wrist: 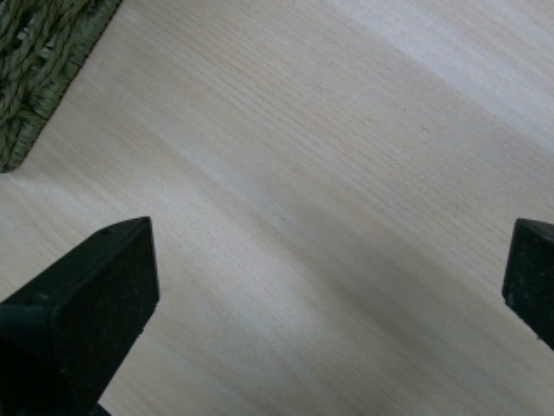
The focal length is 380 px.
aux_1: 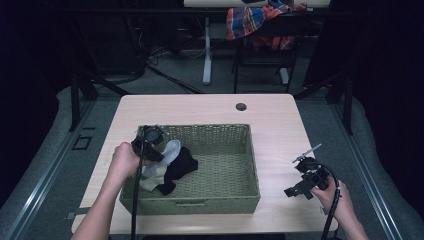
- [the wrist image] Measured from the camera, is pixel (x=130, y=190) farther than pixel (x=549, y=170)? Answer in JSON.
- {"value": true}
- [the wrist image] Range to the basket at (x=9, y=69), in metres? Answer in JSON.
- {"value_m": 0.14}
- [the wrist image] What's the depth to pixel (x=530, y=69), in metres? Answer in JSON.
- {"value_m": 0.13}
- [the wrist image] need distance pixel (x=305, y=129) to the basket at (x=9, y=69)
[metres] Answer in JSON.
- {"value_m": 0.11}
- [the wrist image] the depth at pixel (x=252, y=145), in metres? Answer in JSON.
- {"value_m": 0.15}
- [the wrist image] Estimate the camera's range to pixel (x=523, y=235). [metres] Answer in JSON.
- {"value_m": 0.08}
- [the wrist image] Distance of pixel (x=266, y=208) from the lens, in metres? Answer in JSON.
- {"value_m": 0.15}
